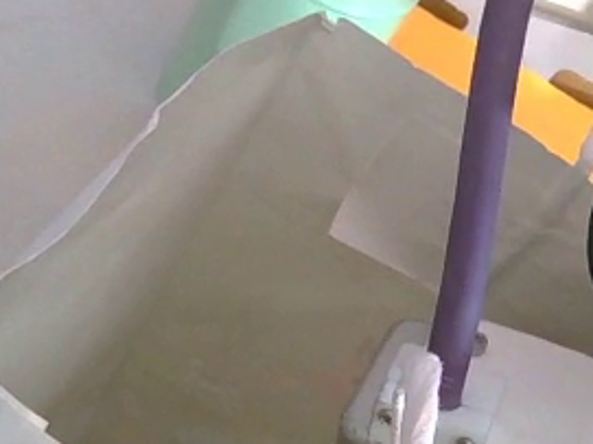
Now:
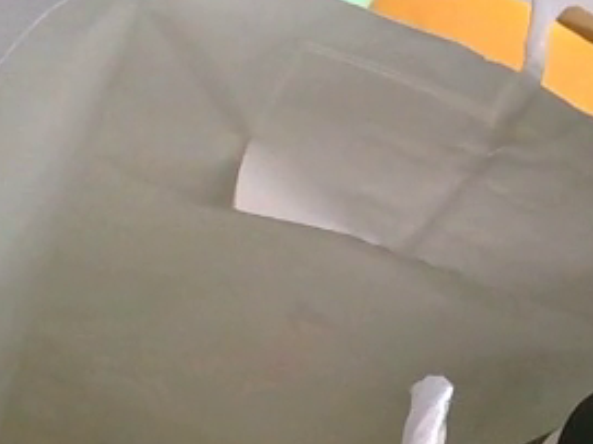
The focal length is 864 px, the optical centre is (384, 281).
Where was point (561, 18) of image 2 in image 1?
[555, 80]
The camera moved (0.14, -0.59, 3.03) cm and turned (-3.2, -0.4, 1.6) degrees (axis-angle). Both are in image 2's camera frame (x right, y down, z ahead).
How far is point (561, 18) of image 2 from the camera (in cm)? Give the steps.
Same point in image 1: (555, 80)
Lens distortion: small
With the camera's turn undone = (555, 80) rotated by (3.2, 0.4, -1.6) degrees = (557, 23)
Shift in y = 23 − 18 = 5 px, too small to triangulate
Depth ≈ 62.2 cm
